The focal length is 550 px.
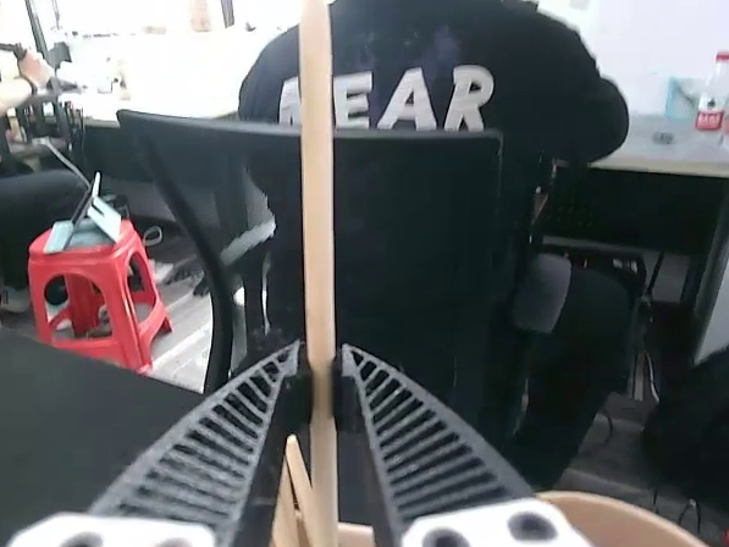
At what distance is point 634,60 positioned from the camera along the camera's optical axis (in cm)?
140.0

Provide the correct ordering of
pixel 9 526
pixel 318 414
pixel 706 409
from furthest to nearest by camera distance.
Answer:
1. pixel 706 409
2. pixel 9 526
3. pixel 318 414

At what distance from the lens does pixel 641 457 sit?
1.177 meters

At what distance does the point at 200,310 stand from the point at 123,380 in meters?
1.275

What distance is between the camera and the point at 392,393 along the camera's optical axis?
10.9 centimetres

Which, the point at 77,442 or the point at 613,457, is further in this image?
the point at 613,457

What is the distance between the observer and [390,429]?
99 mm

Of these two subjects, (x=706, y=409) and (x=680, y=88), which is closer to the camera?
(x=706, y=409)

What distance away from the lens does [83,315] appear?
1.551 m

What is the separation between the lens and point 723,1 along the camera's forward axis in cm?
127.1

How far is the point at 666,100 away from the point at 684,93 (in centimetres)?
4.3

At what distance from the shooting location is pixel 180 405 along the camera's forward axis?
45.7 centimetres

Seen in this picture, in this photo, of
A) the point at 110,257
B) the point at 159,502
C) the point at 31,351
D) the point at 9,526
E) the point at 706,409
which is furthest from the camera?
the point at 110,257

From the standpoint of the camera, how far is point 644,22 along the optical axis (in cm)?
135.8

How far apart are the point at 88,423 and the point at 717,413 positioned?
103.2 centimetres

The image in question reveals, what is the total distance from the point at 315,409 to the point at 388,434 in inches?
1.45

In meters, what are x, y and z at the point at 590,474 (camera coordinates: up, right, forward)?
(-0.408, 0.459, 1.148)

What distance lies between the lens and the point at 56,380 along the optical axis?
0.487 metres

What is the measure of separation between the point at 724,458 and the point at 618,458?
0.695ft

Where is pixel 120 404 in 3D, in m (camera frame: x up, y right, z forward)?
(-0.108, -0.201, 0.460)

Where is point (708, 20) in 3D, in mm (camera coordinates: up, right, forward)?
(596, 810, 1300)

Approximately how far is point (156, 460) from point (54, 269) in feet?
4.681

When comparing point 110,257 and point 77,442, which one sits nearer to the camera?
point 77,442
